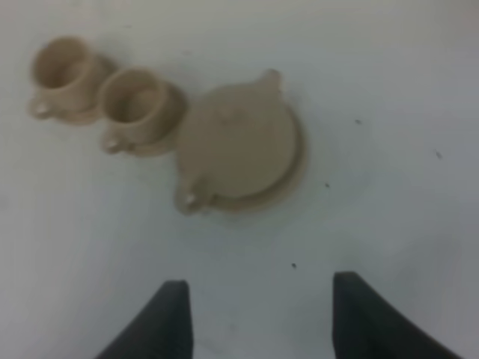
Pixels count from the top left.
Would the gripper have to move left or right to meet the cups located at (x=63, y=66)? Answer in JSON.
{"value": "left"}
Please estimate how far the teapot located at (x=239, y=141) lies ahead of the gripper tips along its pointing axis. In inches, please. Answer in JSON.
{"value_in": 8.2}
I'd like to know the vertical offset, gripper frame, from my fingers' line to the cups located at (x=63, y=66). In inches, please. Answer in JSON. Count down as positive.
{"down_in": -0.4}
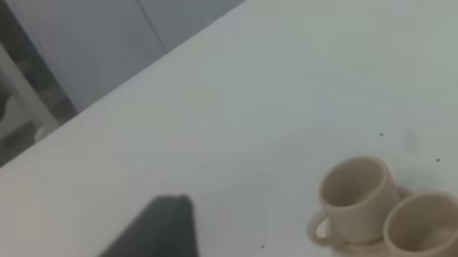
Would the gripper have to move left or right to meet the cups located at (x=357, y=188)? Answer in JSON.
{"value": "right"}
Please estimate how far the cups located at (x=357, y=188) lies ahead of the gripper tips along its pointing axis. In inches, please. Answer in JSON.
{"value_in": 13.9}
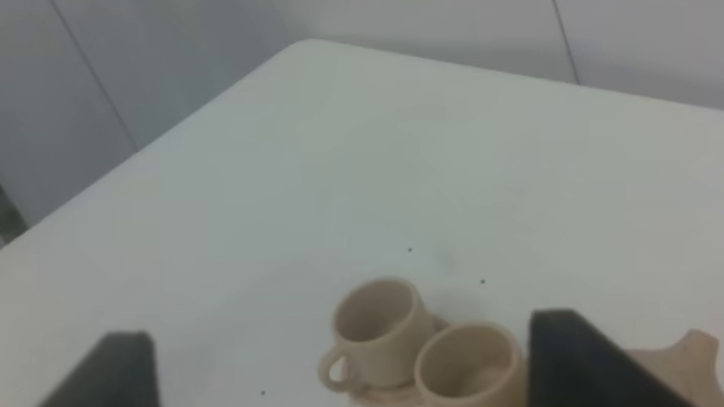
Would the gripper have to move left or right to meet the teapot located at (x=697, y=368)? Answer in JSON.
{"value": "right"}
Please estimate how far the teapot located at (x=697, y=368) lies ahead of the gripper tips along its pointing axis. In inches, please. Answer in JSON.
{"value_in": 10.1}
